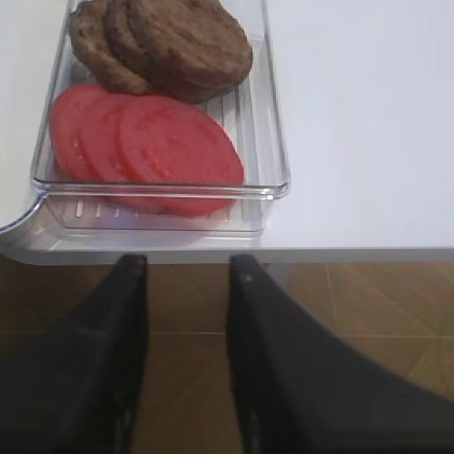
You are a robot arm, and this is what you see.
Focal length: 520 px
In the end effector frame, what up/down move lines me up with the patty at (x=86, y=24)? [centimeters]

Up 4.0 cm.

Relative to the TCP, is the patty at (x=86, y=24) off to the right? True or false?

False.

